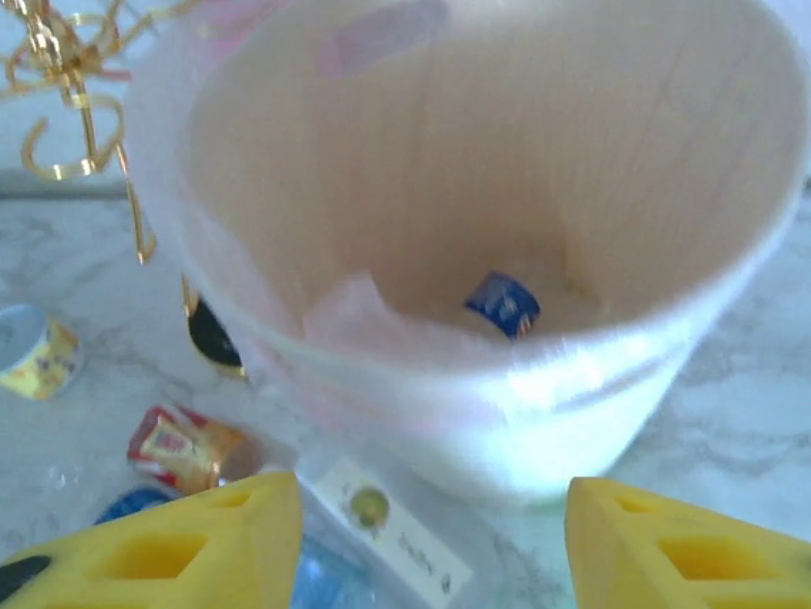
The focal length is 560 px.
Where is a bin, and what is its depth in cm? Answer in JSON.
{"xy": [545, 397], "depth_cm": 16.7}
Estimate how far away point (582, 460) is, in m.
0.305
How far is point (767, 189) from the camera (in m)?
0.195
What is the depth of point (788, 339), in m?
0.454
